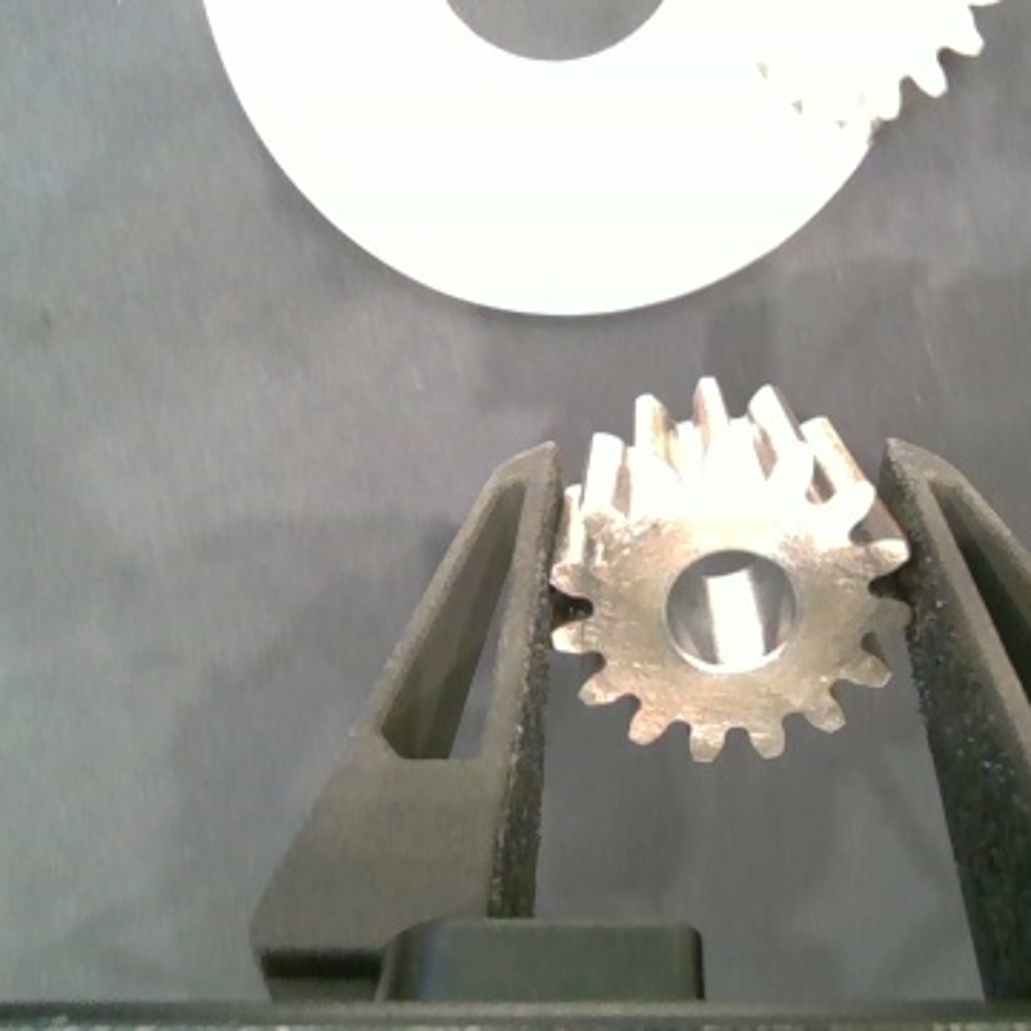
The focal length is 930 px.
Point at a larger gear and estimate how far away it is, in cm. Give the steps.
Location: (728, 545)
Edges: (554, 569), (894, 569)
Size in the image = 894 − 554 = 340 px
True size ≈ 3.8 cm
Depth = focal length × true size ÷ size in the image = 930 × 3.8 ÷ 340 = 10.4 cm
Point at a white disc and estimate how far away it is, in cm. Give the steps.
Location: (565, 187)
Edges: (273, 157), (863, 157)
Size in the image = 863 − 273 = 590 px
True size ≈ 11.4 cm
Depth = focal length × true size ÷ size in the image = 930 × 11.4 ÷ 590 = 18.0 cm
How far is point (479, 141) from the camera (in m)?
0.180
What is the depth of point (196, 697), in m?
0.215
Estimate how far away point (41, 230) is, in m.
0.193
